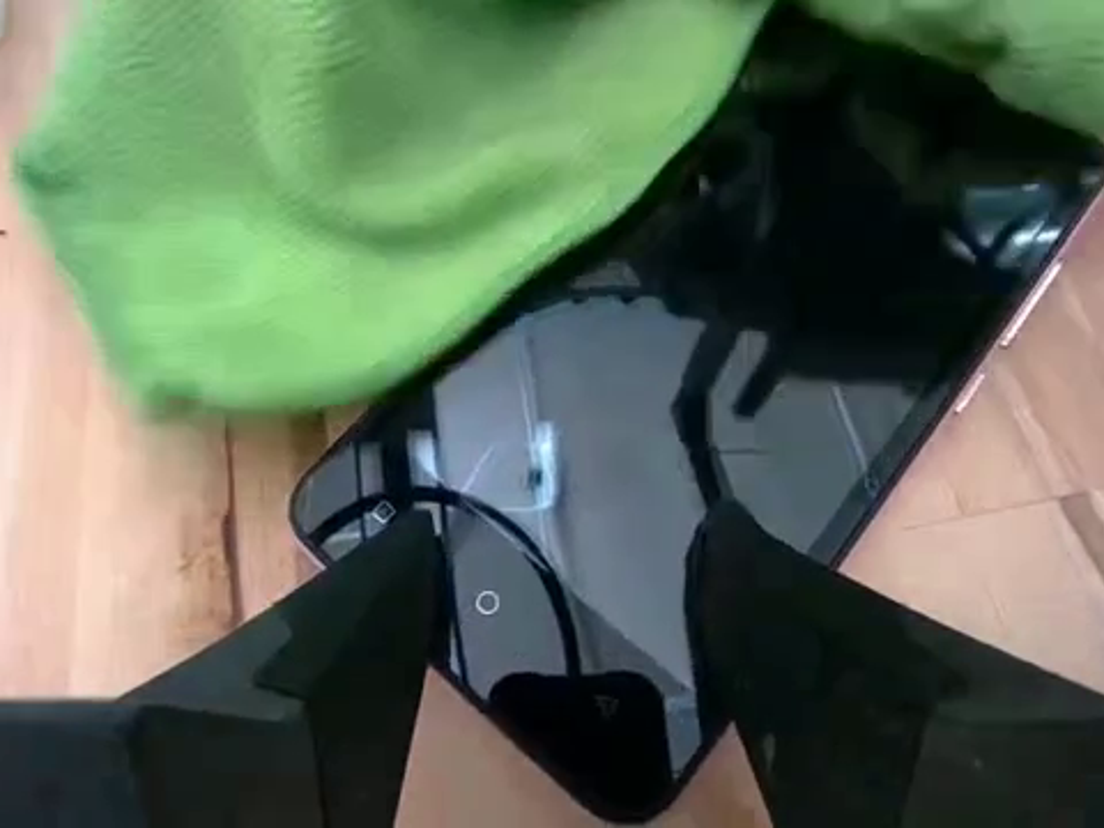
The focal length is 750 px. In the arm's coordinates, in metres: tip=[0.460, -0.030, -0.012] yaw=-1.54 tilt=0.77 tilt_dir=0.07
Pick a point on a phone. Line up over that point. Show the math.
Phone: at (684, 530)
Going straight down, the gripper lands at: (572, 551)
Gap right in the picture ≈ 0.016 m
Gap up in the picture ≈ 0.003 m
Picture right, in the arm's axes = (cos(yaw), sin(yaw)) = (cos(-1.54), sin(-1.54)) = (0.031, -1.000)
Picture up, in the arm's axes = (-sin(yaw), cos(yaw)) = (1.000, 0.031)
Move = gap right · picture right + gap up · picture up = 0.016 · (0.031, -1.000) + 0.003 · (1.000, 0.031) = (0.003, -0.016) m
Goal = tip + move = (0.460, -0.030) + (0.003, -0.016) = (0.463, -0.046) m
Length of the move = √(0.003² + (-0.016)²) = 0.016 m
Lined up to begin with (within 0.02 m)? 0.016 < 0.02, so yes
